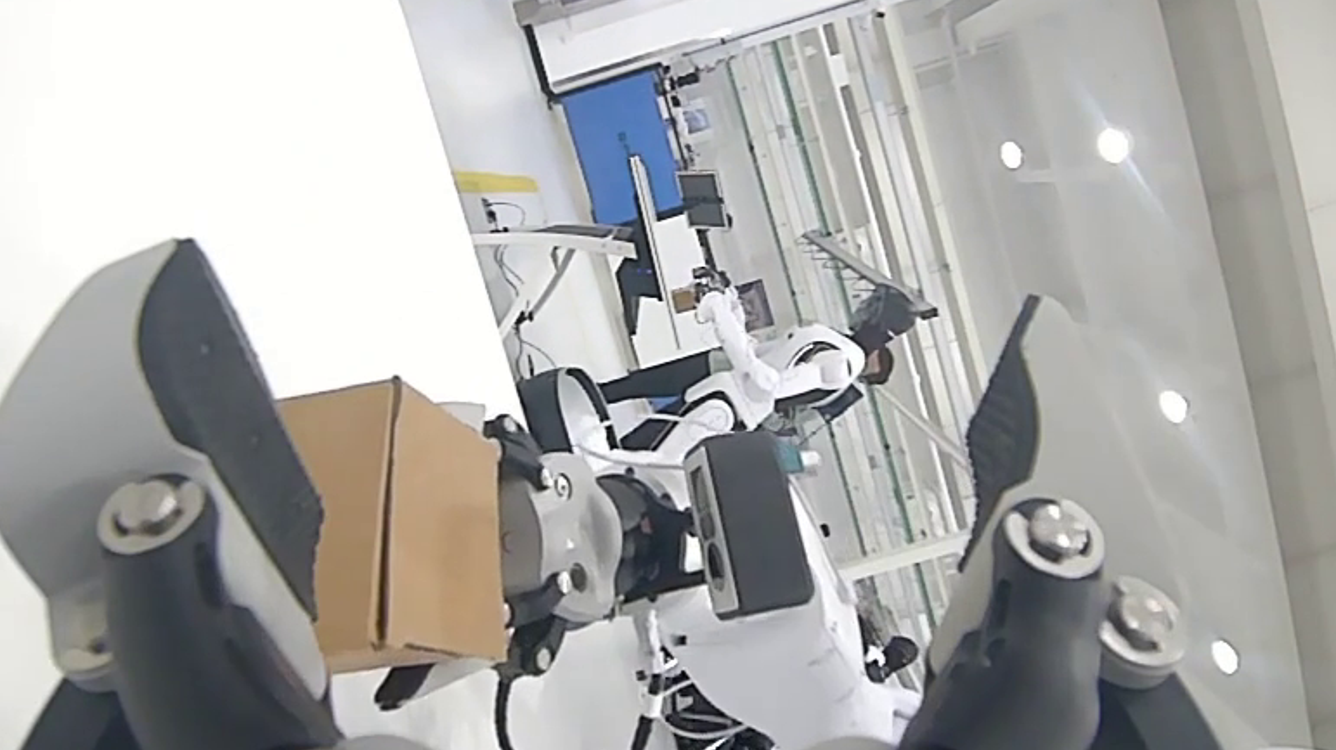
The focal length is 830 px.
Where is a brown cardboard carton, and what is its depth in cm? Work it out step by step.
Pixel: (408, 586)
Endpoints: (380, 383), (425, 662)
Size in pixels = sqrt((425 - 380)^2 + (662 - 383)^2) = 283 px
Real size: about 8.1 cm
Distance from the camera = focal length * real size / size in pixels = 830 * 8.1 / 283 = 23.8 cm
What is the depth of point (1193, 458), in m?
5.048
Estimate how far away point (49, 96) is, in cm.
27.1
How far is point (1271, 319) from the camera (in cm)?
438.0
